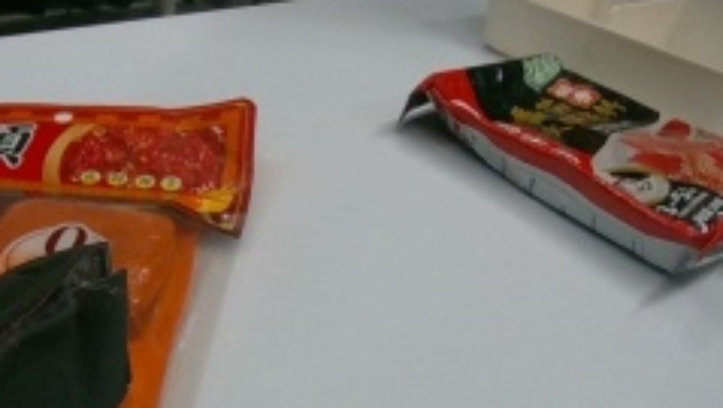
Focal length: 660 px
Question: Is the surface at (467,403) nearer to the camera than the surface at (546,237), or the other way round?
Answer: The surface at (467,403).

Question: Report the point-to-point distance between the surface at (679,219) and the surface at (297,294).
Answer: About 0.171 meters.

Question: Which of the two, the surface at (52,382) or the surface at (297,294), is further from the camera?
Answer: The surface at (297,294).

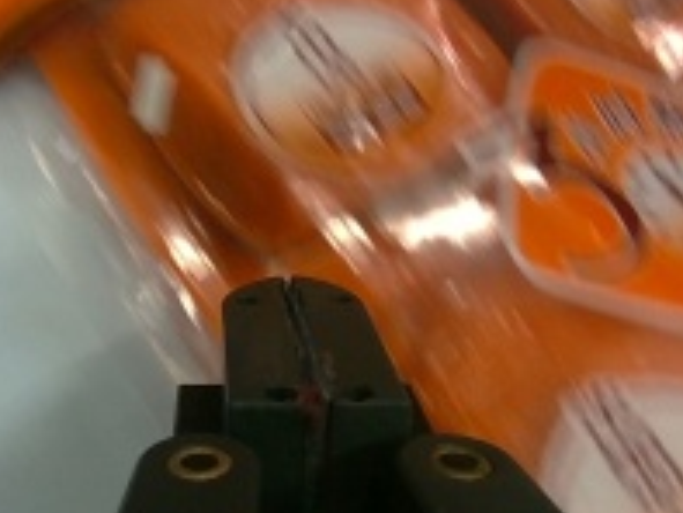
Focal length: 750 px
Question: Report the point-to-point distance between the surface at (341,455) and the surface at (22,414).
Answer: About 0.061 meters.

Question: Which of the two, the surface at (81,171) or the surface at (341,455), is further from the camera?
Answer: The surface at (81,171).

